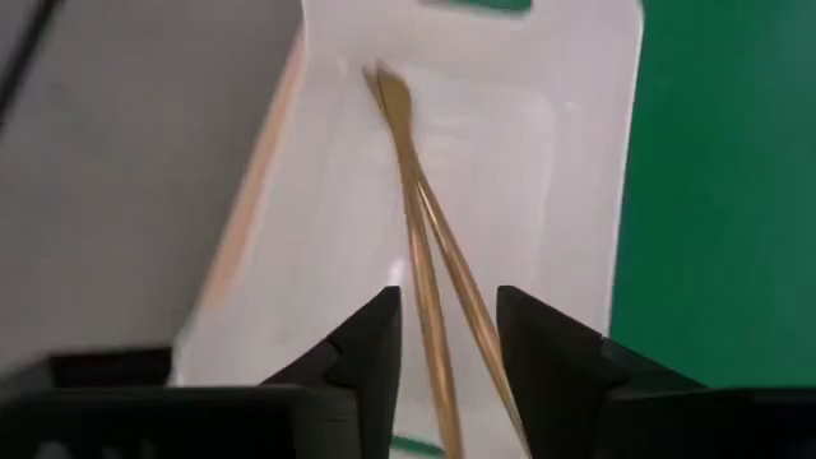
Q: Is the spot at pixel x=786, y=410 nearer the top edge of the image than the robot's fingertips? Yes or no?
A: no
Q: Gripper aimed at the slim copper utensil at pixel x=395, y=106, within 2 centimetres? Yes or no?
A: no
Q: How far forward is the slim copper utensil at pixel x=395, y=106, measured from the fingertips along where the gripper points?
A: 13.0 centimetres
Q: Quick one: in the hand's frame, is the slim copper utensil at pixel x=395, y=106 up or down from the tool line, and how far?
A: up by 4.4 centimetres
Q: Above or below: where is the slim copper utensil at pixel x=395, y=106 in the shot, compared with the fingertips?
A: above
